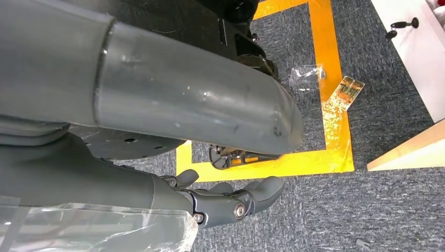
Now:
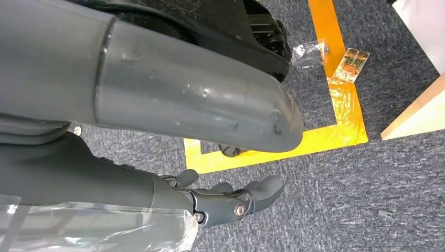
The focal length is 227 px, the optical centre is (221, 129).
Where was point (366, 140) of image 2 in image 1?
[352, 169]
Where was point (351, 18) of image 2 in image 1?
[350, 47]
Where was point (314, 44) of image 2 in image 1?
[312, 67]
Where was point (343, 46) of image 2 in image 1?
[340, 73]
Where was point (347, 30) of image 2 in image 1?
[345, 58]
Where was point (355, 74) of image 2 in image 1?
[348, 103]
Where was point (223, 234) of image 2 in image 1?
[205, 245]
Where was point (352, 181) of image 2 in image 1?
[334, 208]
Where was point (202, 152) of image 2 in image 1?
[193, 161]
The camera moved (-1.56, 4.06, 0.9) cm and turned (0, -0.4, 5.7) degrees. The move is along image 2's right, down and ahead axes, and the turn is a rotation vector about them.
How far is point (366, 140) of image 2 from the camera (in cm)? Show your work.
Same point in image 1: (352, 169)
Lens distortion: small
Corrected for the turn = (352, 169) rotated by (0, 0.4, -5.7) degrees = (357, 156)
Disparity in y = 156 - 140 = 16 px
Pixels from centre = 156 - 129 = 27 px
Depth = (focal length × move down - pixels from centre × move ahead) / disparity = (227 × 4.06 - 27 × 0.9) / 16 = (921.62 - 24.3) / 16 = 897.32 / 16 = 56.1 cm
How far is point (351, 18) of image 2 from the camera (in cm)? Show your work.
Same point in image 1: (350, 47)
Lens distortion: small
Corrected for the turn = (350, 47) rotated by (0, 0.4, -5.7) degrees = (343, 34)
Disparity in y = 34 - 18 = 16 px
Pixels from centre = 34 - 129 = -95 px
Depth = (focal length × move down - pixels from centre × move ahead) / disparity = (227 × 4.06 - (-95) × 0.9) / 16 = (921.62 - (-85.5)) / 16 = 1007.12 / 16 = 62.9 cm
